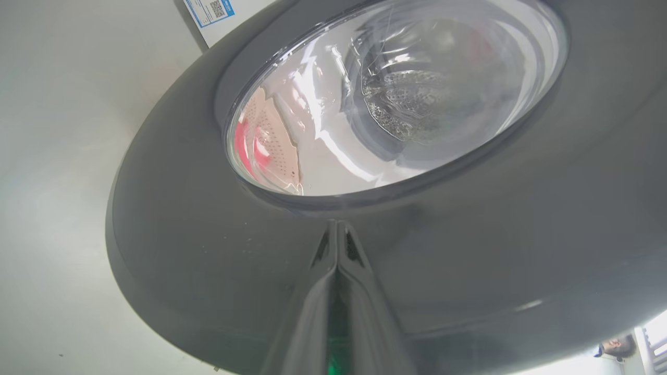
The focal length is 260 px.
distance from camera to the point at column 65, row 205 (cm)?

In this image, the depth of the point at column 65, row 205 is roughly 35.2 cm.

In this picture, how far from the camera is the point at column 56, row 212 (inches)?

Seen from the camera, the point at column 56, row 212 lies at a depth of 13.4 in.

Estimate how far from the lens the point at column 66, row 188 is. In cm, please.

Measured from the camera, the point at column 66, row 188 is 35.2 cm away.

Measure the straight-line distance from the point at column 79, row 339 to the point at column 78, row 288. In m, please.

distance from the point at column 79, row 339 to the point at column 78, row 288 is roughly 0.080 m

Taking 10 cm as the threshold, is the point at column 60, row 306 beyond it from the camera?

yes

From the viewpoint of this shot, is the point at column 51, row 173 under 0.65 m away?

yes

